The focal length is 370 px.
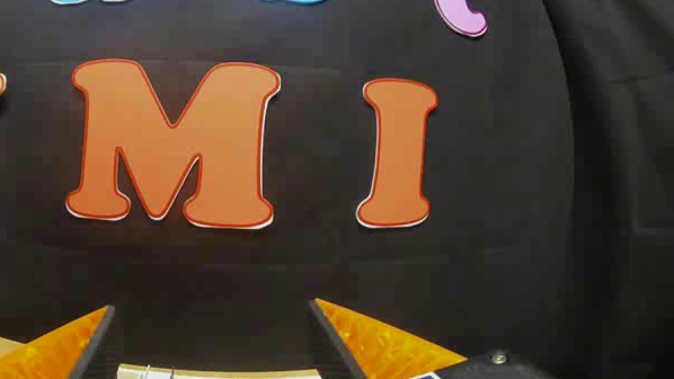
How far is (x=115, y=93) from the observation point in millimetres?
476

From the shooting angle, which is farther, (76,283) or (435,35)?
(435,35)

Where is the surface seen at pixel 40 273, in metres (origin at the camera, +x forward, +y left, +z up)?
(0.479, 0.519, -0.199)

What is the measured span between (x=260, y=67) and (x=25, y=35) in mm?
454

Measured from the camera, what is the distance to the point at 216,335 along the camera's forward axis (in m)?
0.599

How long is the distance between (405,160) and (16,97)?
2.356 feet

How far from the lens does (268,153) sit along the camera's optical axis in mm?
569

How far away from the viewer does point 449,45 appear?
0.683 m

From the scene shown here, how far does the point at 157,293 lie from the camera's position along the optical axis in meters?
0.550

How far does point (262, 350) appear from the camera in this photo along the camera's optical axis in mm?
631

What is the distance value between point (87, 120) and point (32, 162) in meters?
0.140

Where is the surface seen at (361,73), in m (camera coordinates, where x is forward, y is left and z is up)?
(0.613, -0.053, 0.225)

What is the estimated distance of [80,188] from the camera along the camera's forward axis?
0.478 m

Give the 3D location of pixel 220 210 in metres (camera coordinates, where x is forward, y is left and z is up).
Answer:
(0.554, 0.184, -0.039)

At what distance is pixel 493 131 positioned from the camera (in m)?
0.732

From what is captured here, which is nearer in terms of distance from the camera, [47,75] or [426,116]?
[47,75]

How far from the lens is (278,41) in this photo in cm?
55.9

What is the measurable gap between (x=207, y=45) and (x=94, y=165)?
29.8cm

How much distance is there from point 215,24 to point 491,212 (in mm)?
693

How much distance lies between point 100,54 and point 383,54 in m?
0.507

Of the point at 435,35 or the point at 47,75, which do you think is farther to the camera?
the point at 435,35
